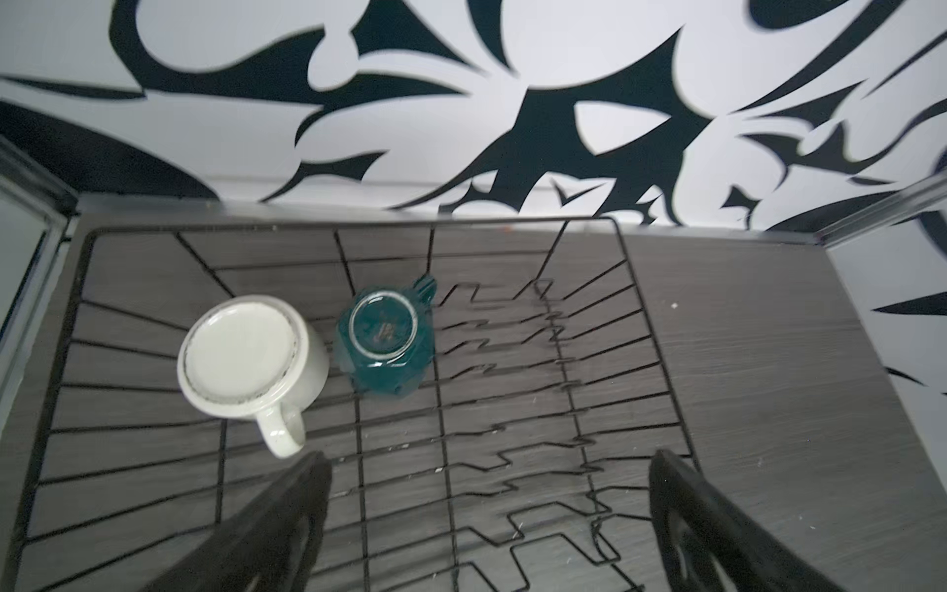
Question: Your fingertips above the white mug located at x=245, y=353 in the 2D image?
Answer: No.

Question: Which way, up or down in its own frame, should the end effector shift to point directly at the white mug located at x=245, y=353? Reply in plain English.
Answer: In gripper coordinates, the vertical direction toward the white mug located at x=245, y=353 is down.

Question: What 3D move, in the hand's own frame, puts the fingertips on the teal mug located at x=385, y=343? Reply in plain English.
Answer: In the tool frame, the offset from the fingertips to the teal mug located at x=385, y=343 is 6.7 cm left, 4.9 cm down and 12.4 cm forward.

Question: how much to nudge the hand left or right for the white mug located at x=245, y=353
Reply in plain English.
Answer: Relative to the jaws, the side-to-side position of the white mug located at x=245, y=353 is 16.7 cm left.

